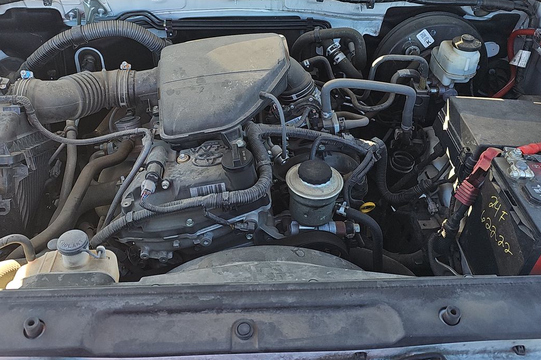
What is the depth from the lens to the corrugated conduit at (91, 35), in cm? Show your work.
Edge pixels: (21, 65), (167, 44)
True size across the view ≈ 30.0 cm
Size in the image = √((167 − 21)² + (65 − 44)²) = 148 px
Focal length ≈ 560 px
Depth = focal length × true size ÷ size in the image = 560 × 30.0 ÷ 148 = 113.5 cm
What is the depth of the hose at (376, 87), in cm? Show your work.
Edge pixels: (320, 99), (415, 103)
True size across the view ≈ 18.3 cm
Size in the image = √((415 − 320)² + (103 − 99)²) = 95 px
Depth = focal length × true size ÷ size in the image = 560 × 18.3 ÷ 95 = 107.9 cm
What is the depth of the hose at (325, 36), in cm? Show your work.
Edge pixels: (292, 46), (366, 58)
True size across the view ≈ 15.4 cm
Size in the image = √((366 − 292)² + (58 − 46)²) = 75 px
Depth = focal length × true size ÷ size in the image = 560 × 15.4 ÷ 75 = 115.0 cm
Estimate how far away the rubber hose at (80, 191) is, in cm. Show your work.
Edge pixels: (124, 140), (39, 251)
True size across the view ≈ 26.9 cm
Size in the image = √((124 − 39)² + (251 − 140)²) = 140 px
Depth = focal length × true size ÷ size in the image = 560 × 26.9 ÷ 140 = 107.6 cm
